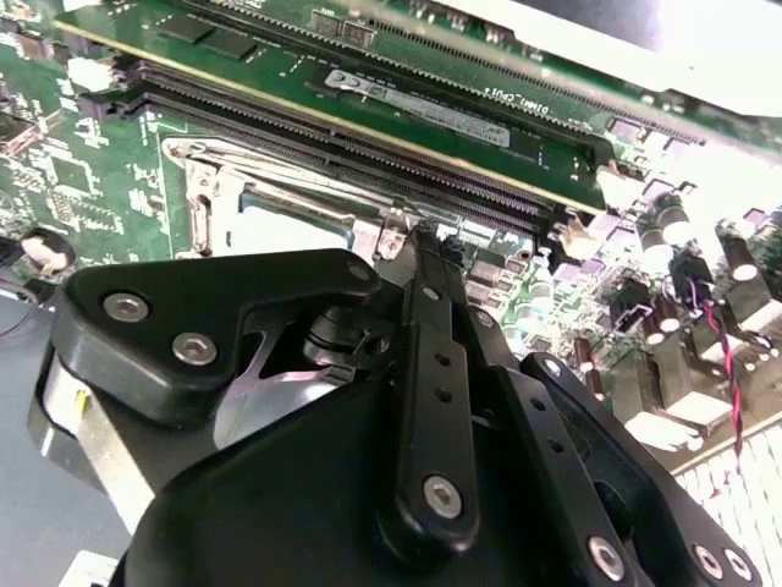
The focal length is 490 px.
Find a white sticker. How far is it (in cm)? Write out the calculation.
Pixel: (468, 125)
Endpoints: (328, 76), (510, 139)
Apparent span = sqrt((510 - 328)^2 + (139 - 76)^2) = 193 px
True span: about 4.8 cm
Depth = focal length * true span / apparent span = 490 * 4.8 / 193 = 12.2 cm
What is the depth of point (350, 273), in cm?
11.5
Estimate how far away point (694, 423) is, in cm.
17.1
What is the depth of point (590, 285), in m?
0.172
